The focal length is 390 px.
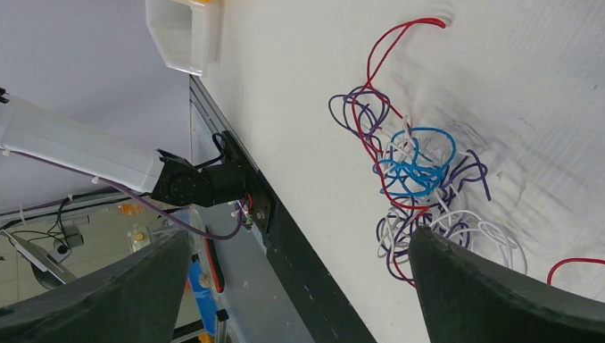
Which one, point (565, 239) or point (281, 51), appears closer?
point (565, 239)

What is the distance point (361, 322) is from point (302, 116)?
235mm

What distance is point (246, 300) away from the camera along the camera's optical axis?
0.77m

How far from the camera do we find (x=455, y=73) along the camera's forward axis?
0.833ft

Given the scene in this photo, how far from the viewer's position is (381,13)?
303mm

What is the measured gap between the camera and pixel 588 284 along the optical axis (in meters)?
0.20

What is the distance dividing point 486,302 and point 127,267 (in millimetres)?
90

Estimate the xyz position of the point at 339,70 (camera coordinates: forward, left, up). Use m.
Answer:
(0.362, -0.034, 0.094)

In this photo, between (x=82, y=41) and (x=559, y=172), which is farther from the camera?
(x=82, y=41)

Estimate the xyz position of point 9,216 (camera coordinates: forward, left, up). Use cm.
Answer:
(80.3, 61.9, -9.5)

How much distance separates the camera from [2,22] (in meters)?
0.61

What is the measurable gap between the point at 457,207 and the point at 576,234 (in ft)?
0.25

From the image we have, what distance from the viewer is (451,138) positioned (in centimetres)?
25.8

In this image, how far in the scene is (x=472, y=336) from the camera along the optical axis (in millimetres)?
93

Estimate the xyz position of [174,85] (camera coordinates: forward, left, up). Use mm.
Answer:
(817, 269, 180)

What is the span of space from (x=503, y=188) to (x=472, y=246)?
5.0 centimetres

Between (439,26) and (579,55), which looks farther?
(439,26)

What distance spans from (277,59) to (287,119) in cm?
7.1

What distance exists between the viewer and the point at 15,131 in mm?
424

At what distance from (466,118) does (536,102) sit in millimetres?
46

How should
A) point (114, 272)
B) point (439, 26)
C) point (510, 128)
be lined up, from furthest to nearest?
point (439, 26)
point (510, 128)
point (114, 272)

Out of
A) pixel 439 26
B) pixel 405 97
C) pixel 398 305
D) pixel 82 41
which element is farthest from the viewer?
pixel 82 41

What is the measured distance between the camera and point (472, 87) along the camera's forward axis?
0.805 ft
